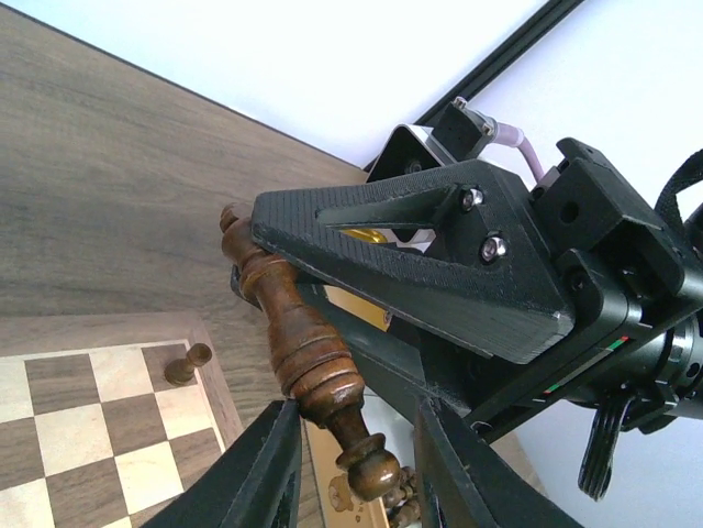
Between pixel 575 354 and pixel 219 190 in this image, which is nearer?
pixel 575 354

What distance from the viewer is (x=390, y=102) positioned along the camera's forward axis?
77.2cm

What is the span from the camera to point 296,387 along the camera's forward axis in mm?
92

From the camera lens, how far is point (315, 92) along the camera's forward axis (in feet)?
2.227

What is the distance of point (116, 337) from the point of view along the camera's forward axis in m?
0.260

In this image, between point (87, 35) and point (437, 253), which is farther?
point (87, 35)

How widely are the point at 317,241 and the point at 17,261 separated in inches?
10.31

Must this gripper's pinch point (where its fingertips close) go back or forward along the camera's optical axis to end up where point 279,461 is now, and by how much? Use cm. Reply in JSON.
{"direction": "back", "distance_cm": 2.2}

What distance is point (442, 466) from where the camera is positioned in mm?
68

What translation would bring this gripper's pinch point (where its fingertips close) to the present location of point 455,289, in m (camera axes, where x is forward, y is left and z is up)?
(0.006, -0.023, 0.029)

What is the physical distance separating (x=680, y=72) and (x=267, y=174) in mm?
614

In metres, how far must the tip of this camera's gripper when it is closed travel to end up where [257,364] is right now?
0.285

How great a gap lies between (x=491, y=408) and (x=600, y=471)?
4.7 centimetres

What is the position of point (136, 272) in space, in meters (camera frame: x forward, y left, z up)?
(0.328, 0.168, -0.003)

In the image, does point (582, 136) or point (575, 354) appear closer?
point (575, 354)

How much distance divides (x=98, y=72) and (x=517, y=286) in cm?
48.8

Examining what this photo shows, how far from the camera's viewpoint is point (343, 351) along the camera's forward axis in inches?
3.75

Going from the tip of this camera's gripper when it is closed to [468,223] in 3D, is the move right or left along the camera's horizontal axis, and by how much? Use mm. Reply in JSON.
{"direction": "right", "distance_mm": 32}

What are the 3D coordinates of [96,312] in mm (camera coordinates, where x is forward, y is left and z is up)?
(286, 174, -30)

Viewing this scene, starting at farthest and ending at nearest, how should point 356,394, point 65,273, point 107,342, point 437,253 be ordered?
point 65,273 → point 107,342 → point 437,253 → point 356,394

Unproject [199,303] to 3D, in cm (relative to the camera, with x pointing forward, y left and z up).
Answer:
(35.5, 13.0, -2.9)

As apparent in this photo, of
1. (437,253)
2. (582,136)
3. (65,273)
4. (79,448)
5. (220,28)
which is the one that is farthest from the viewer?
(582,136)

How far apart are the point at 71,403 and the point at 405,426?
0.327m

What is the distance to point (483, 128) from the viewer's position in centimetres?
18.0

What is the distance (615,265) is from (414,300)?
5.4 centimetres

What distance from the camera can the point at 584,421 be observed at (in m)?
0.649

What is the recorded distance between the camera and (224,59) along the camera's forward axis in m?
0.565
